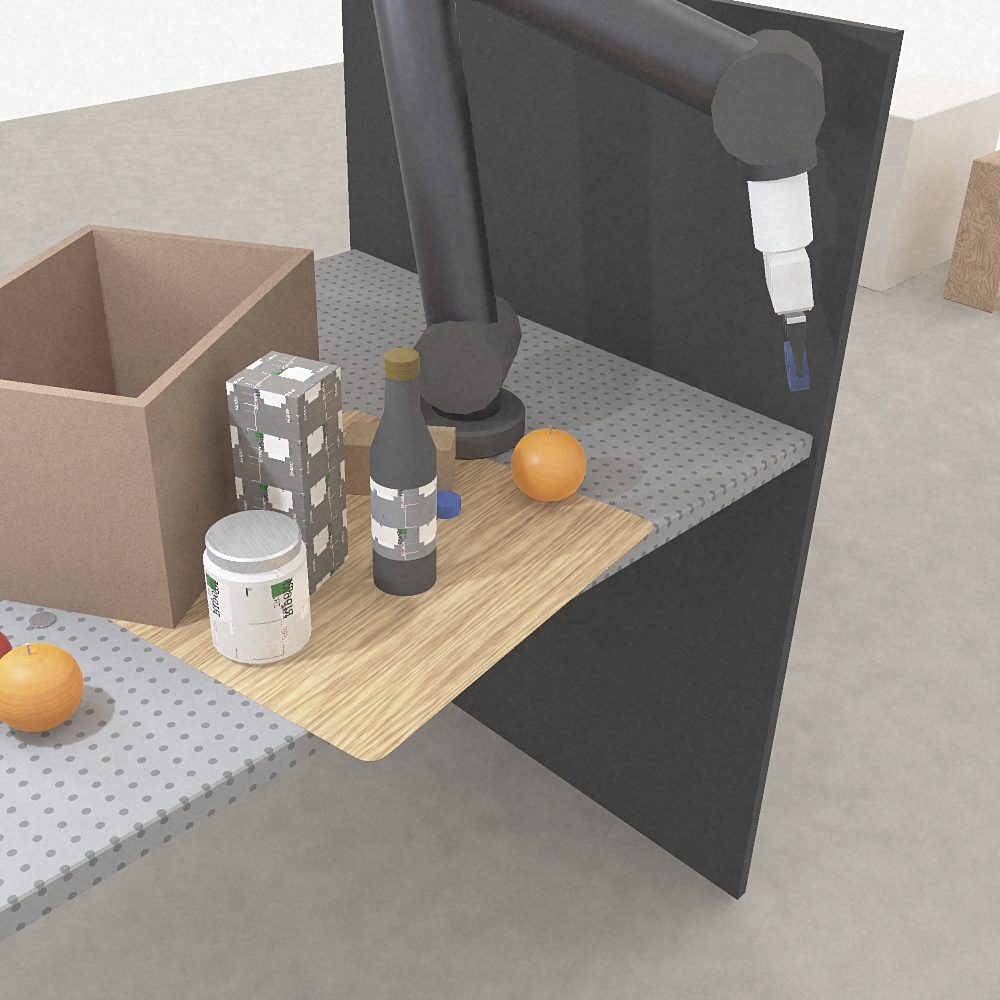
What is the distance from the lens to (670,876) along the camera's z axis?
189.0 centimetres

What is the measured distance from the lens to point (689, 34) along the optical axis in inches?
45.31

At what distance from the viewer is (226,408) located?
1155mm

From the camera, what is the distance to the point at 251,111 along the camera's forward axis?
565.3cm

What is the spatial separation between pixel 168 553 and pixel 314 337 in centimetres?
36.5

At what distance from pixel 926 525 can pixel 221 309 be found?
1.898 meters

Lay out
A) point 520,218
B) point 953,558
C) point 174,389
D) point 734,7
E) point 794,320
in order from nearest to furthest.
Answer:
point 174,389
point 794,320
point 734,7
point 520,218
point 953,558

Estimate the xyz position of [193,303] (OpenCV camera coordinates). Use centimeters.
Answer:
(-33.4, -21.4, 136.7)

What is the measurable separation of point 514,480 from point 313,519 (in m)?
0.259

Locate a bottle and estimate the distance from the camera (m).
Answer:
[403, 484], 1.102 m

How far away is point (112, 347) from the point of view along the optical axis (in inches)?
55.91

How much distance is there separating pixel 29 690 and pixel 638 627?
1008 mm

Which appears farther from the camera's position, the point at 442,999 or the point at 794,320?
the point at 442,999

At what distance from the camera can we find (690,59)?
1154 millimetres

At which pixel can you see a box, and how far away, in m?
(293, 452), 1.082 m

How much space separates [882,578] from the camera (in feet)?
8.491

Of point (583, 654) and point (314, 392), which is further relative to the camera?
point (583, 654)

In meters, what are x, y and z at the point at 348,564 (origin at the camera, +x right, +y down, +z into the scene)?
(-0.146, 0.062, 1.206)

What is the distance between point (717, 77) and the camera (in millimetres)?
1157
